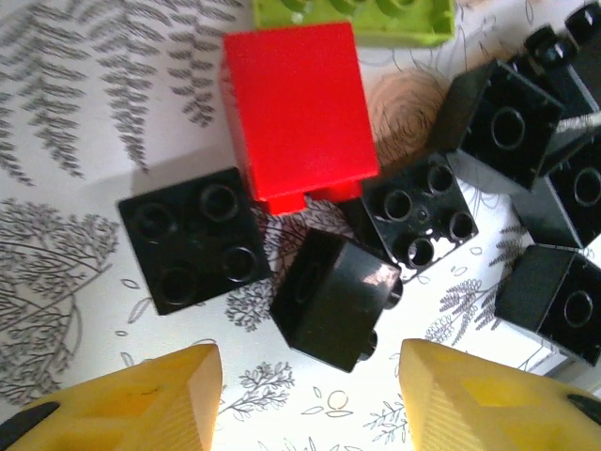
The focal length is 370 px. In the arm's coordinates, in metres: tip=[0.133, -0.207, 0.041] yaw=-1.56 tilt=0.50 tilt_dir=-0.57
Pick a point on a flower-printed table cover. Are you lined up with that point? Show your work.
Flower-printed table cover: pixel (111, 112)
Where the gripper would land: (310, 360)
Gap right in the picture ~ -0.049 m
Gap up in the picture ~ 0.068 m
Picture right, in the arm's axes = (cos(yaw), sin(yaw)) = (cos(-1.56), sin(-1.56)) = (0.011, -1.000)
Picture up, in the arm's axes = (-sin(yaw), cos(yaw)) = (1.000, 0.011)
Move = gap right * picture right + gap up * picture up = -0.049 * (0.011, -1.000) + 0.068 * (1.000, 0.011) = (0.067, 0.050) m
New position = tip + move = (0.133, -0.207) + (0.067, 0.050) = (0.200, -0.157) m
Distance to move = sqrt(0.067**2 + 0.050**2) = 0.084 m
Lined up (within 0.02 m)? 0.084 >= 0.02, so no
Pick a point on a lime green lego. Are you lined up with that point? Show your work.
Lime green lego: pixel (382, 23)
Where the gripper would land: (310, 360)
Gap right in the picture ~ 0.031 m
Gap up in the picture ~ 0.097 m
Picture right, in the arm's axes = (cos(yaw), sin(yaw)) = (cos(-1.56), sin(-1.56)) = (0.011, -1.000)
Picture up, in the arm's axes = (-sin(yaw), cos(yaw)) = (1.000, 0.011)
Move = gap right * picture right + gap up * picture up = 0.031 * (0.011, -1.000) + 0.097 * (1.000, 0.011) = (0.097, -0.030) m
New position = tip + move = (0.133, -0.207) + (0.097, -0.030) = (0.230, -0.237) m
Distance to move = sqrt(0.097**2 + (-0.030)**2) = 0.102 m
Lined up (within 0.02 m)? 0.102 >= 0.02, so no
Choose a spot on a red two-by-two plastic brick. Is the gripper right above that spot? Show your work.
Red two-by-two plastic brick: pixel (293, 94)
Where the gripper would land: (310, 360)
Gap right in the picture ~ -0.004 m
Gap up in the picture ~ 0.065 m
Picture right, in the arm's axes = (cos(yaw), sin(yaw)) = (cos(-1.56), sin(-1.56)) = (0.011, -1.000)
Picture up, in the arm's axes = (-sin(yaw), cos(yaw)) = (1.000, 0.011)
Move = gap right * picture right + gap up * picture up = -0.004 * (0.011, -1.000) + 0.065 * (1.000, 0.011) = (0.065, 0.005) m
New position = tip + move = (0.133, -0.207) + (0.065, 0.005) = (0.198, -0.202) m
Distance to move = sqrt(0.065**2 + 0.005**2) = 0.065 m
Lined up (within 0.02 m)? 0.065 >= 0.02, so no
